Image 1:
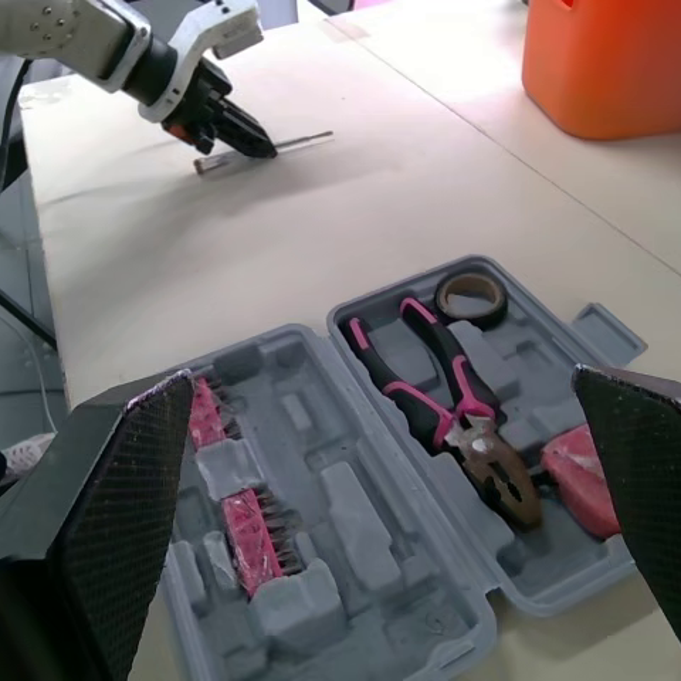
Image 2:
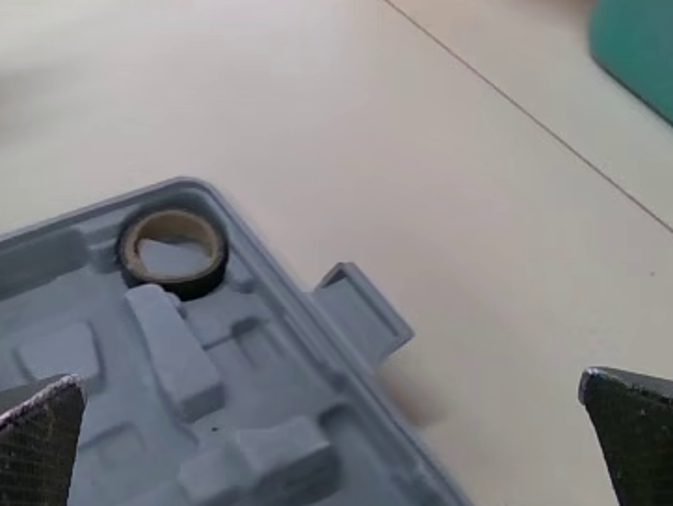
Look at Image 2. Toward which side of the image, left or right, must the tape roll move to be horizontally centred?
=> right
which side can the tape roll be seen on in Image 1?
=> right
